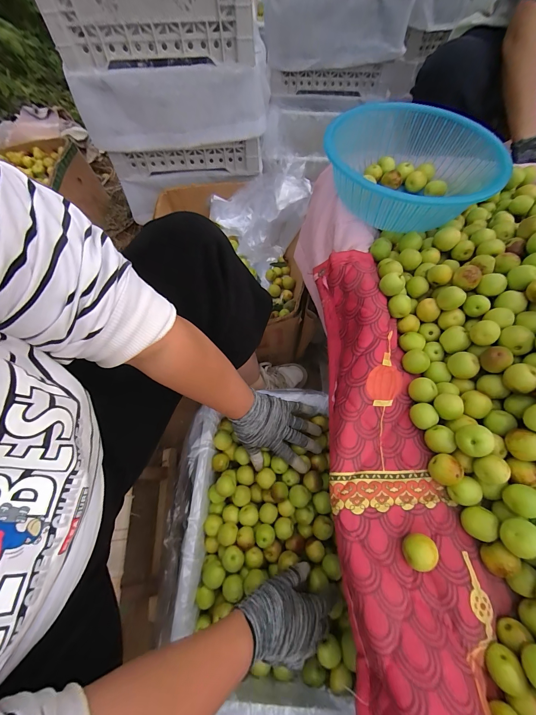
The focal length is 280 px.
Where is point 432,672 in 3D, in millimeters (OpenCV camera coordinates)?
(141, 271, 245)

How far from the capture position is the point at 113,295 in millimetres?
226

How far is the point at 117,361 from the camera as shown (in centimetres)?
27.0

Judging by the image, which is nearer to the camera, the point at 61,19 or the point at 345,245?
the point at 345,245

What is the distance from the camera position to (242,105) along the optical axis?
0.670m

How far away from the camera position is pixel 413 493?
32.8cm

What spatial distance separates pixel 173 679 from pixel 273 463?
0.288 m

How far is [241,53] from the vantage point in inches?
25.05

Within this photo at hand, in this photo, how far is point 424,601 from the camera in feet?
0.924

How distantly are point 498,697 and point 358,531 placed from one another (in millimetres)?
172

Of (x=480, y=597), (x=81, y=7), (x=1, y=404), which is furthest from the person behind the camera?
(x=81, y=7)

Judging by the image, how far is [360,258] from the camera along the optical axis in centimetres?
44.2

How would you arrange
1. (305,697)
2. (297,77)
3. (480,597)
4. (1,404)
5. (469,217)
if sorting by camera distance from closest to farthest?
(1,404)
(480,597)
(305,697)
(469,217)
(297,77)

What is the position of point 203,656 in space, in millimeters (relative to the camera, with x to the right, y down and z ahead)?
(-58, 272, 259)

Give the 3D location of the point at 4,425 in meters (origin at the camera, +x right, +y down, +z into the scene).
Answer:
(-0.148, 0.038, 0.159)

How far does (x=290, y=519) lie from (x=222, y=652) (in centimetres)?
21.6

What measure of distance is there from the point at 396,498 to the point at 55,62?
243.0cm

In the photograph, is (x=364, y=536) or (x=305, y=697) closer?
(x=364, y=536)

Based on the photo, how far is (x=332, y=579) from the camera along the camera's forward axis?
1.399 feet

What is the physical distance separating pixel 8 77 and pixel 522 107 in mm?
2099

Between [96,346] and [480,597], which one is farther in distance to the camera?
[480,597]

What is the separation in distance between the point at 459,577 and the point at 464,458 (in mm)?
119

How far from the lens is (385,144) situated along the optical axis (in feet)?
1.818
